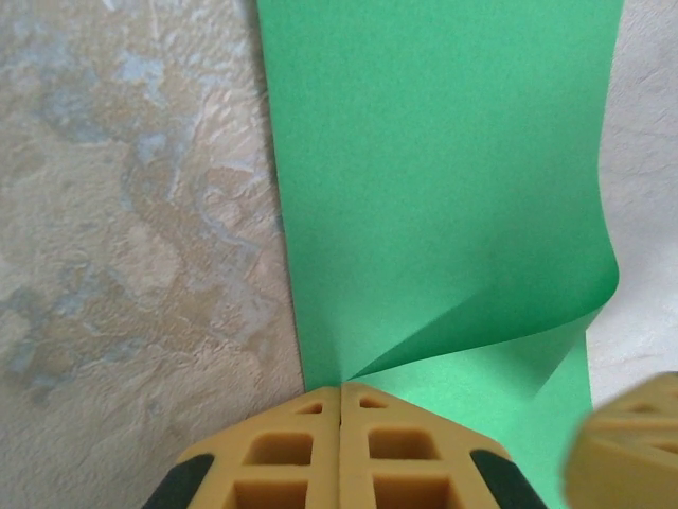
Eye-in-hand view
Query: I'd like to know how much farther the spot at pixel (634, 110) is than the spot at pixel (170, 312) from where the camera is. Roughly is fine. Say it as you would aloud.
Result: Two inches.
Query: Okay, the spot at pixel (76, 314) versus the spot at pixel (409, 212): which one's closer to the camera?
Result: The spot at pixel (76, 314).
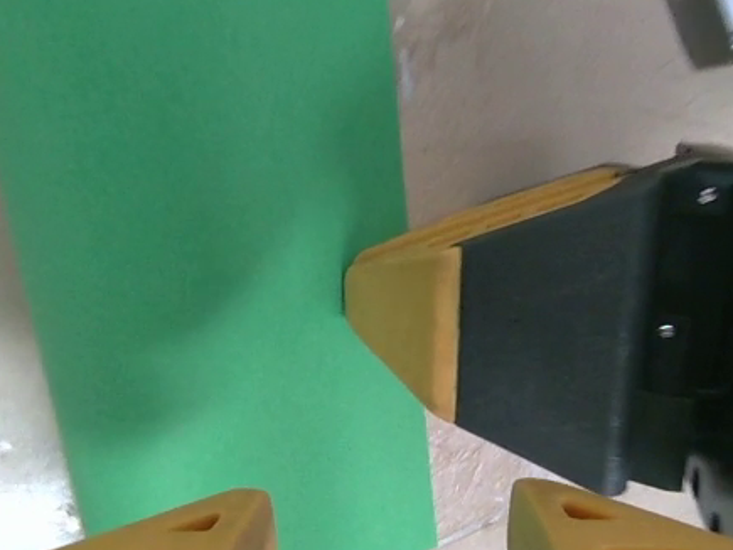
Query: I'd like to know how much farther the spot at pixel (255, 377) is than the spot at pixel (49, 221) from where the camera is. Roughly is fine. Say it as you would aloud.
Result: One inch.
Query: Okay, the spot at pixel (4, 544) versus the spot at pixel (572, 140): which one's closer to the camera?
Result: The spot at pixel (4, 544).
